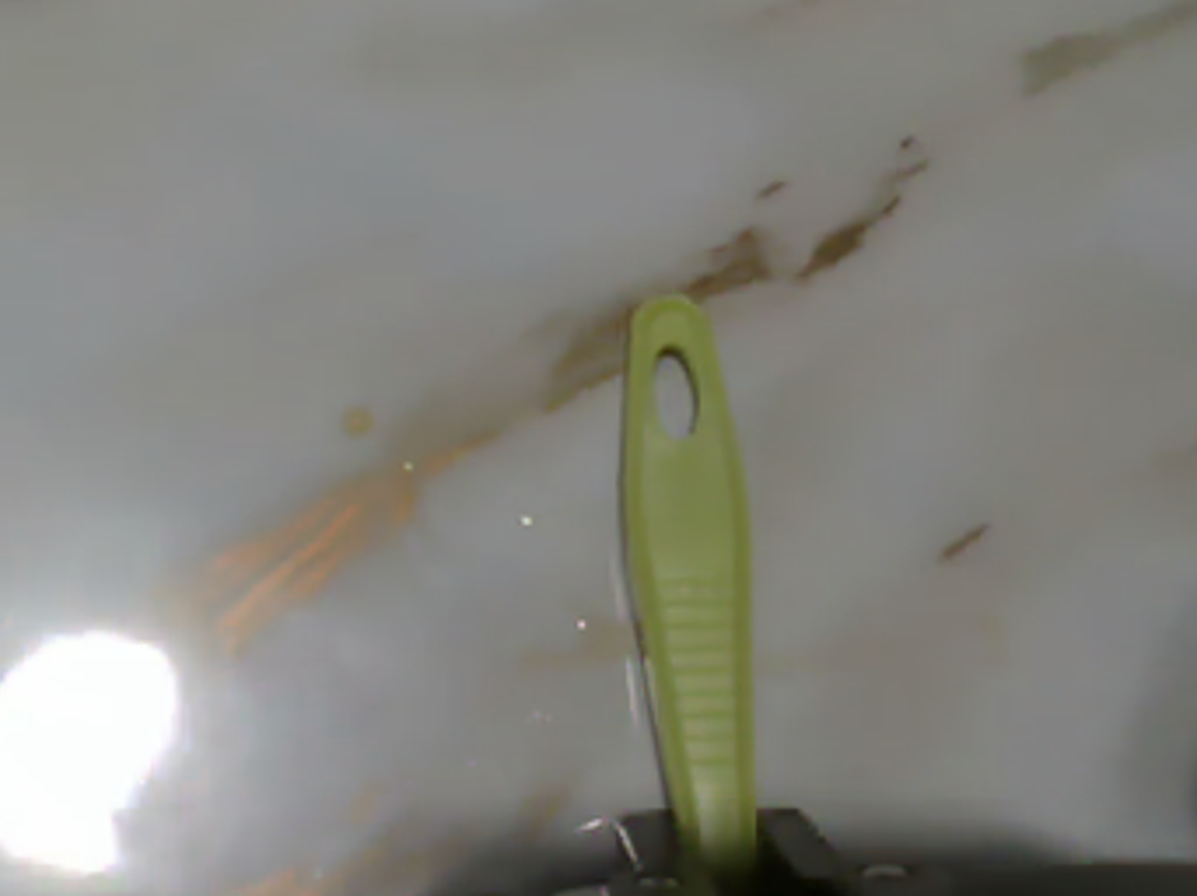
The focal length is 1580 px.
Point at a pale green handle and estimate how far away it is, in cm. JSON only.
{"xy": [680, 474], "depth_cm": 22.0}
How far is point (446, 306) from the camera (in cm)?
22.6
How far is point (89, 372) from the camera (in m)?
0.218
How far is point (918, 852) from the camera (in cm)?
21.7
